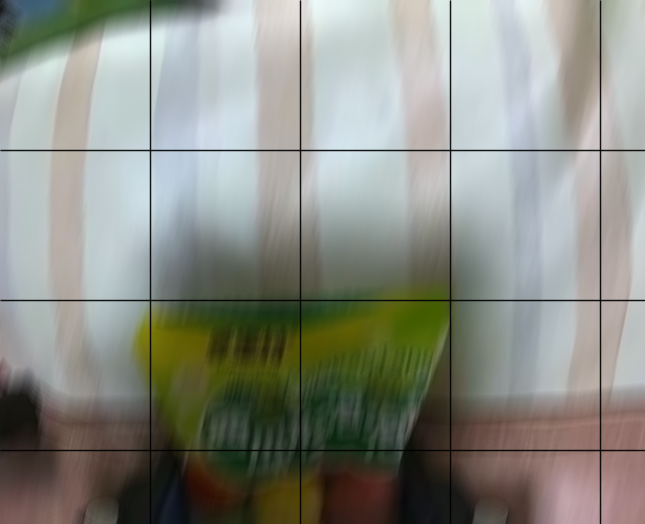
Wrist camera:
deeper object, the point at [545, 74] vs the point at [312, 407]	The point at [545, 74].
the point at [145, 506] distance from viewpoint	81 mm.
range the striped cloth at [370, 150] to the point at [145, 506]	109 mm.
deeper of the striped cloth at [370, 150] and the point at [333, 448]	The striped cloth at [370, 150].
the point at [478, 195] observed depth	124 mm.
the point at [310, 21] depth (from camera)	135 mm.
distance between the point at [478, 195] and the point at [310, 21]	76 mm.
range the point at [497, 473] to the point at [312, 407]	67 mm.
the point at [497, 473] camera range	120 mm.
